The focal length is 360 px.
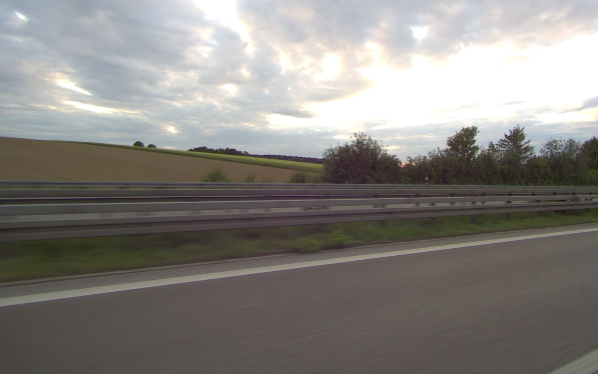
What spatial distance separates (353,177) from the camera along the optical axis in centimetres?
3317

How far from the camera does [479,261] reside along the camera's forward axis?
6451 millimetres

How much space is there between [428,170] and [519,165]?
1800cm

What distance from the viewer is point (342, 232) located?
7.99 metres

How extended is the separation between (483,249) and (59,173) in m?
54.2

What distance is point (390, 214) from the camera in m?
9.40

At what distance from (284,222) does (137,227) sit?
9.54 feet

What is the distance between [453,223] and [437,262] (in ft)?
16.2

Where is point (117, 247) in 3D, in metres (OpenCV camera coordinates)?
(-3.25, 1.03, 6.56)

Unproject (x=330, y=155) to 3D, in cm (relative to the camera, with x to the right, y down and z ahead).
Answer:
(304, -291, 3432)

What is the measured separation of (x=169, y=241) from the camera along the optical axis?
6.94 meters

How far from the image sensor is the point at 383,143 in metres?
36.1

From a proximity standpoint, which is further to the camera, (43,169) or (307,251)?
(43,169)

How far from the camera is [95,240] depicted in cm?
668

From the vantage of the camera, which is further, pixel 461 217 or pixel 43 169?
pixel 43 169

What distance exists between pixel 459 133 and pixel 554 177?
74.8 ft

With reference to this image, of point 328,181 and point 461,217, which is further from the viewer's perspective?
point 328,181

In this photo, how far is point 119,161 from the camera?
238 ft

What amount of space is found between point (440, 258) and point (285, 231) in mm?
3473

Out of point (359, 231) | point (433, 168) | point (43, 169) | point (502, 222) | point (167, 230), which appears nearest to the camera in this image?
point (167, 230)

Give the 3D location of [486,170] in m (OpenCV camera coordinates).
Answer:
(23.01, -1.89, 43.26)

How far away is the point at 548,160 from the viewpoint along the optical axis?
5177 centimetres

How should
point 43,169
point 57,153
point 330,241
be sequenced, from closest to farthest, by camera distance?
point 330,241, point 43,169, point 57,153
